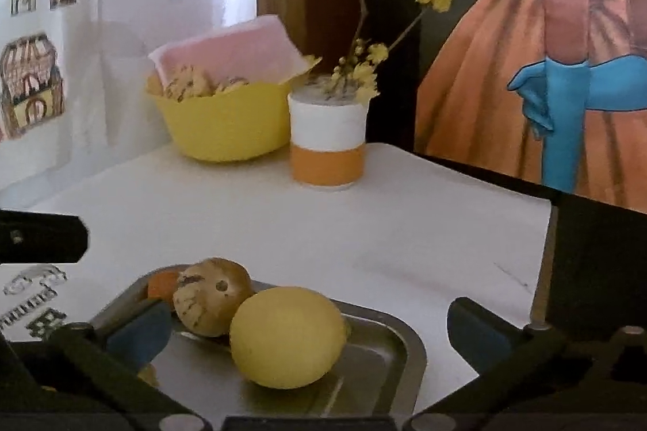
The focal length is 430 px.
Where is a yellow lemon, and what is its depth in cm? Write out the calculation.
Pixel: (289, 334)
Opposite edges: (230, 338), (345, 338)
Span in the image = 345 − 230 = 115 px
Actual span ≈ 6.0 cm
Distance = focal length × actual span / span in the image = 430 × 6.0 / 115 = 22.4 cm
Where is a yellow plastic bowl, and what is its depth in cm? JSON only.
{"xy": [238, 124], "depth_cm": 44.8}
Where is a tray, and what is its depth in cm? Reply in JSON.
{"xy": [375, 378], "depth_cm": 22.5}
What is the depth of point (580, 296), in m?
0.69
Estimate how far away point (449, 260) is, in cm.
33.7
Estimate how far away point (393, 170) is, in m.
0.49
